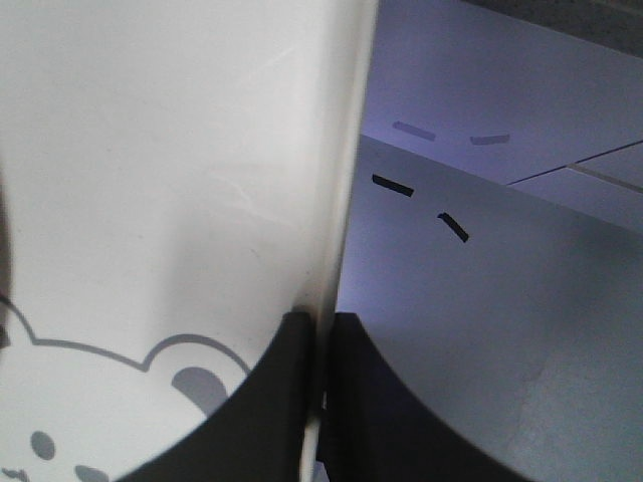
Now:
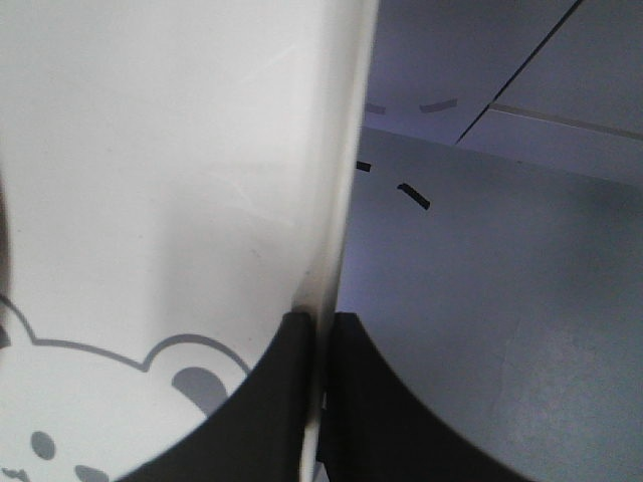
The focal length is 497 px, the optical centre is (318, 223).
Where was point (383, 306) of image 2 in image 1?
[409, 334]
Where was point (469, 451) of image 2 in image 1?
on the gripper
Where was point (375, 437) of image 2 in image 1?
on the gripper
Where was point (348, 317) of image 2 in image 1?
on the gripper
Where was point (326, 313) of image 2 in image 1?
on the gripper
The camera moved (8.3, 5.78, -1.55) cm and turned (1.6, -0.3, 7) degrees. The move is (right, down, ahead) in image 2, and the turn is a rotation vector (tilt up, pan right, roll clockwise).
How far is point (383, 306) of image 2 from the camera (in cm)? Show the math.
In image 1: (409, 334)
Lens distortion: small
With the camera's turn undone = (409, 334) rotated by (-1.6, 0.3, -7) degrees = (426, 337)
Shift in x = 426 - 383 = 43 px
Pixels from centre = 426 - 318 = 108 px
Depth = (focal length · move right - pixels from centre · move ahead) / shift = (497 · 8.3 - 108 · (-1.55)) / 43 = (4125.1 - (-167.4)) / 43 = 4292.5 / 43 = 99.8 cm
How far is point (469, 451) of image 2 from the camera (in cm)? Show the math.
In image 1: it moves with the camera, so can't triangulate
Depth ≈ 6.6 cm
